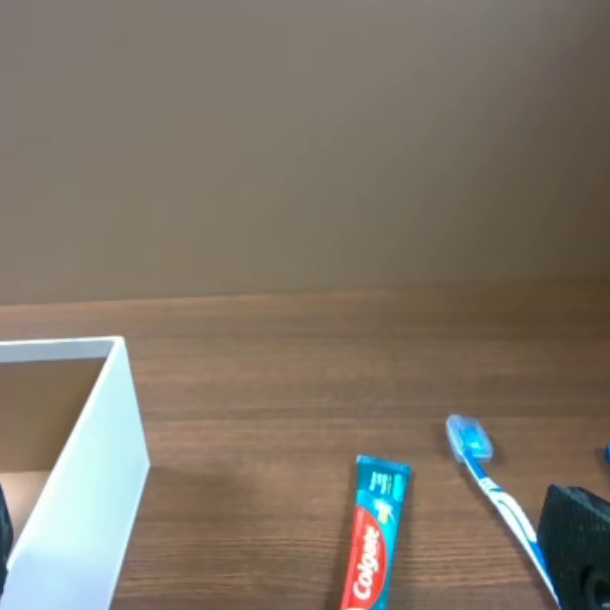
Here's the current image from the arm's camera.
the toothpaste tube at (383, 475) lateral side	right
hand lateral shift for the toothbrush at (470, 443)	right: 12.1cm
